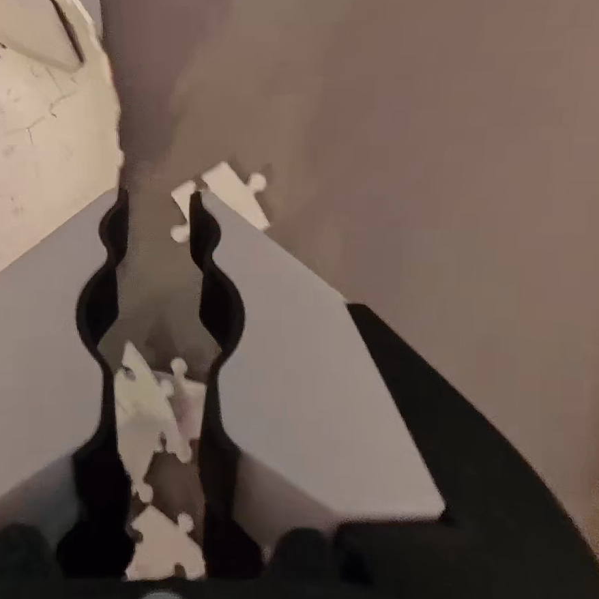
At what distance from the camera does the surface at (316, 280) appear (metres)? 0.104 metres
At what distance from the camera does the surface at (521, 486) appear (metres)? 0.078 metres
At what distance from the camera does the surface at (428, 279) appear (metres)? 0.180 metres
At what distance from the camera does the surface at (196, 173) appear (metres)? 0.195 metres
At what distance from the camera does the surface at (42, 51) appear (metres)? 0.168 metres
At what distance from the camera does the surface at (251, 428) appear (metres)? 0.075 metres
